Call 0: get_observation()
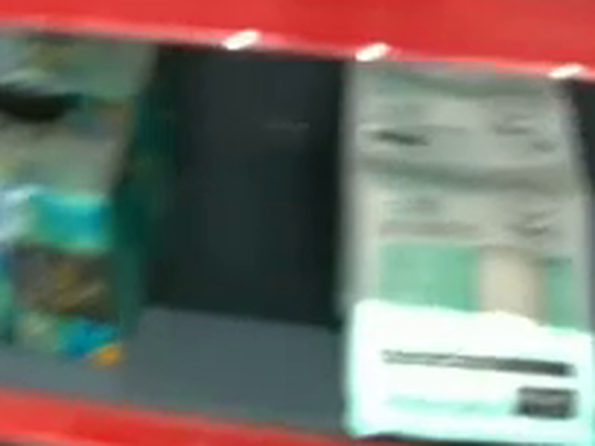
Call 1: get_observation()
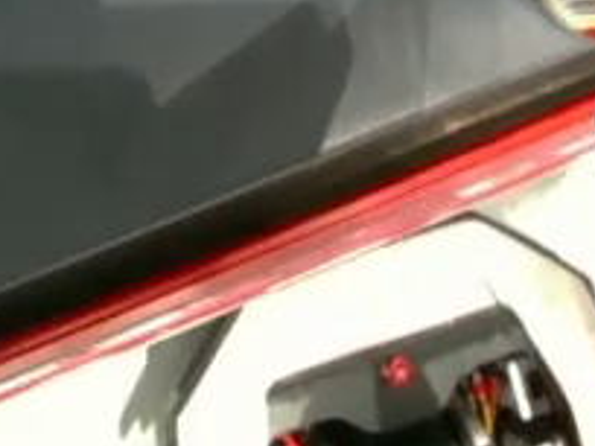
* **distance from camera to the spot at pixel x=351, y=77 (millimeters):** 185
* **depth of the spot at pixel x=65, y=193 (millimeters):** 171
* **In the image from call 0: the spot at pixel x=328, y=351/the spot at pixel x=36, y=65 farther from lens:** spot at pixel x=328, y=351
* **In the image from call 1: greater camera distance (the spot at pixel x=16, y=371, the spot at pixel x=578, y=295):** spot at pixel x=578, y=295
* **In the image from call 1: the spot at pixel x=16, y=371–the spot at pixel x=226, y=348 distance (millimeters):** 749
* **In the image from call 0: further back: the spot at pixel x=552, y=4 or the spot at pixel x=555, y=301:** spot at pixel x=555, y=301
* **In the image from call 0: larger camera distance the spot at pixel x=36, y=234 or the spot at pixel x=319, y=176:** spot at pixel x=319, y=176
